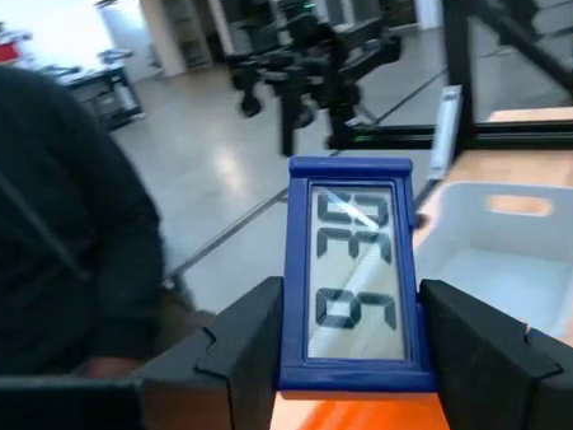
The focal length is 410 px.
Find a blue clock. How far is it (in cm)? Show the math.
Position in the image: (348, 274)
Endpoints: (357, 157), (357, 396)
Size in pixels = 396 - 157 = 239 px
Physical size ~ 6.0 cm
Distance from the camera = focal length * physical size / size in pixels = 410 * 6.0 / 239 = 10.3 cm
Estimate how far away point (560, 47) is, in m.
2.28
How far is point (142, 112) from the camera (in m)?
5.25
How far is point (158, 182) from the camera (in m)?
3.65
